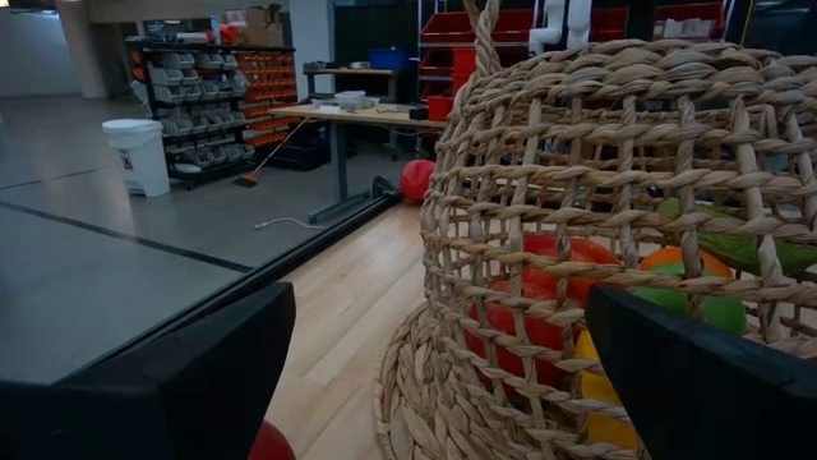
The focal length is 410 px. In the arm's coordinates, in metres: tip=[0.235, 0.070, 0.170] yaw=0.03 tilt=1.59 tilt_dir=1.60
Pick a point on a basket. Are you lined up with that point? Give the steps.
Basket: at (575, 171)
Going straight down, the gripper lands: below the picture
Error right in the picture ~ 0.064 m
Error up in the picture ~ 0.088 m
Picture right, in the arm's axes = (cos(yaw), sin(yaw)) = (cos(0.03), sin(0.03)) = (1.000, 0.030)
Picture up, in the arm's axes = (-sin(yaw), cos(yaw)) = (-0.030, 1.000)
Move = error right * picture right + error up * picture up = 0.064 * (1.000, 0.030) + 0.088 * (-0.030, 1.000) = (0.061, 0.090) m
Goal = tip + move = (0.235, 0.070) + (0.061, 0.090) = (0.296, 0.160) m
Length of the move = sqrt(0.061**2 + 0.090**2) = 0.109 m
Lined up (within 0.02 m)? 0.109 >= 0.02, so no
